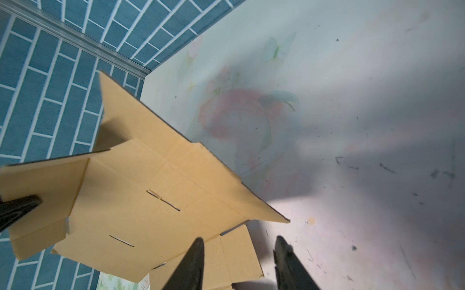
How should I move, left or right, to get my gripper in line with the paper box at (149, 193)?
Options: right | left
left
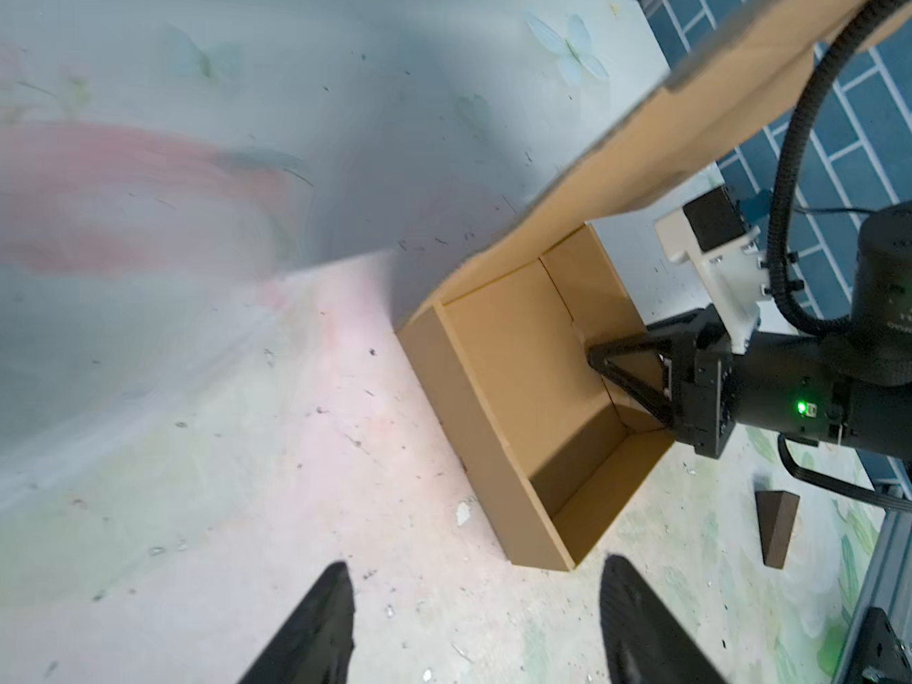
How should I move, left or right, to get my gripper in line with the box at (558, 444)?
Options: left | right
right
